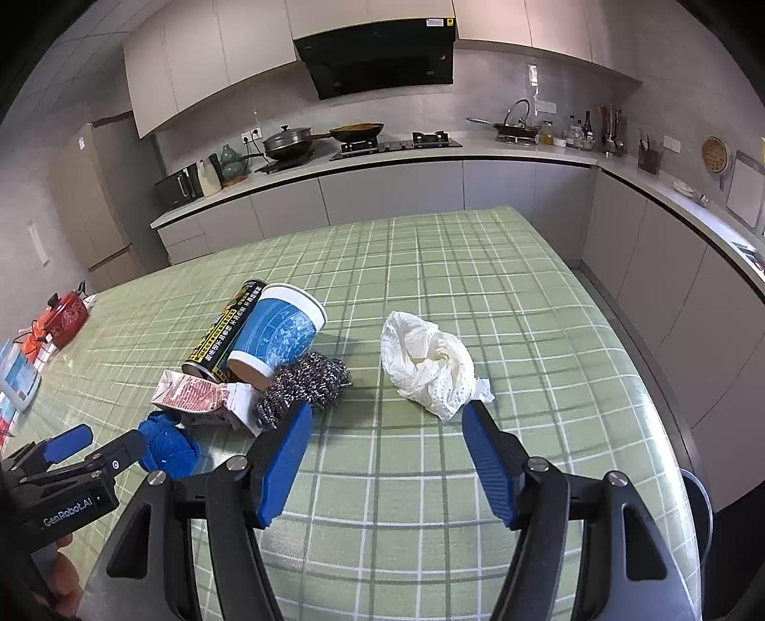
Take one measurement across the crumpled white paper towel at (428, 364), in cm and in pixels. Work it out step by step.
Actual size ≈ 6.0 cm
Edges: (396, 387), (462, 342)
Size in pixels = √((462 - 396)² + (387 - 342)²) = 80 px
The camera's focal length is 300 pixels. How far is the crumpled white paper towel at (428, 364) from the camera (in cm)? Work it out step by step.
Distance = focal length × actual size / size in pixels = 300 × 6.0 / 80 = 22.5 cm
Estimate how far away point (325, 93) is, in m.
1.393
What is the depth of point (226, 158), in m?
1.597
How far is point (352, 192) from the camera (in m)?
1.438
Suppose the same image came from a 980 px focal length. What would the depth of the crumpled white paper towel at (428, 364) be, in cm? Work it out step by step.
Distance = focal length × actual size / size in pixels = 980 × 6.0 / 80 = 73.5 cm
